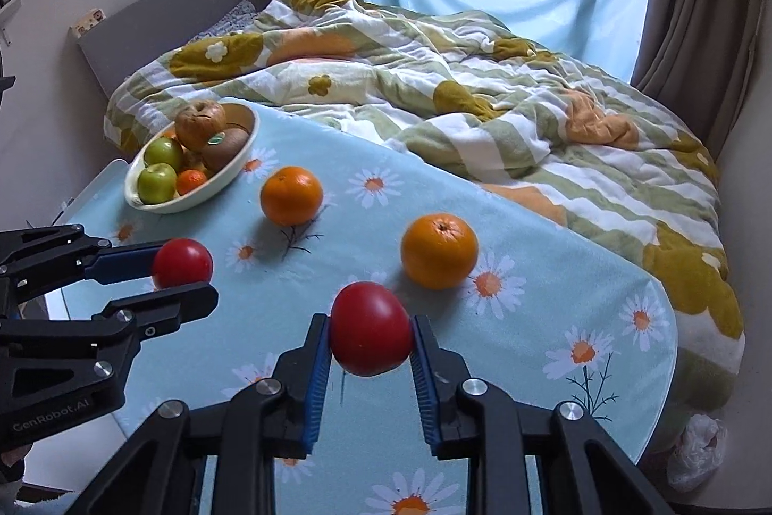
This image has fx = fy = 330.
For reaching the fruit bowl seen at (241,116), does the larger tomato seen at (371,339) go up or down in the picture? up
Going by the image alone, is the larger tomato seen at (371,339) on the right or the left of the fruit bowl seen at (241,116)? right
Where is the fruit bowl seen at (241,116) relative to the light-blue daisy cloth seen at (551,317) in the image, left or right? left
Do you think the larger tomato seen at (371,339) is too wide for the gripper fingers if they open to 0.039 m? no
Tell me whether the fruit bowl seen at (241,116) has to head closer to the camera or farther from the camera to reach the larger tomato seen at (371,339). closer
With respect to the camera, is the light-blue daisy cloth seen at (551,317) moved farther or closer when it's brought to the larger tomato seen at (371,339)? closer
